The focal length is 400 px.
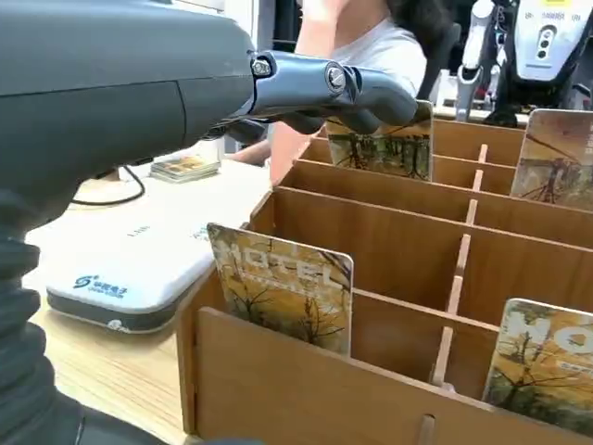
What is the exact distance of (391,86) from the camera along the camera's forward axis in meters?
0.151

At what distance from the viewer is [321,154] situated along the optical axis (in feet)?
0.778

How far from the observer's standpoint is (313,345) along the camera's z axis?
149mm

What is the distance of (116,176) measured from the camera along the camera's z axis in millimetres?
526

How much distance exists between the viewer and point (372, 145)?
0.647 feet

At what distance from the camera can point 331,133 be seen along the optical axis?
8.06 inches
